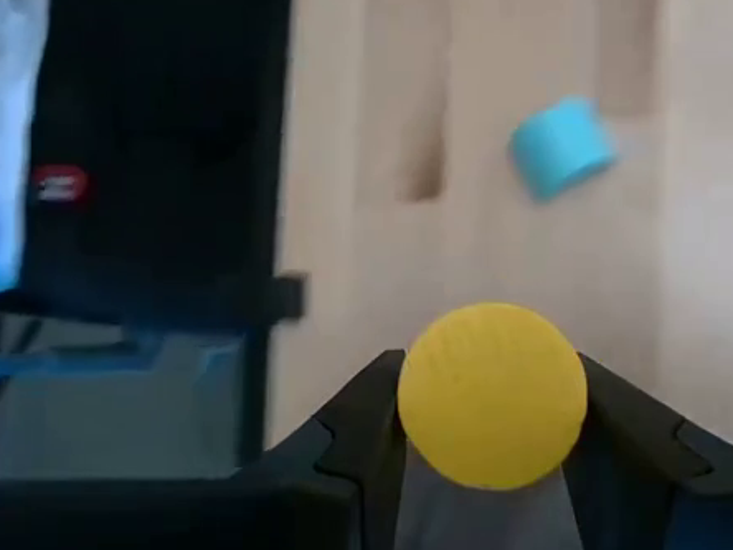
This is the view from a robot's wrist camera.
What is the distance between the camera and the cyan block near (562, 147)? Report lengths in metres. 0.206 m
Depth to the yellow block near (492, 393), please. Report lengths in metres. 0.080 m
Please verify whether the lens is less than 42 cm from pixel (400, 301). yes
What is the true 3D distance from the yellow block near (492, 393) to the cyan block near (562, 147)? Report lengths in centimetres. 15.6 cm
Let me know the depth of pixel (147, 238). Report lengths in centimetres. 34.1 cm
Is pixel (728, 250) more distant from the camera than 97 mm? yes
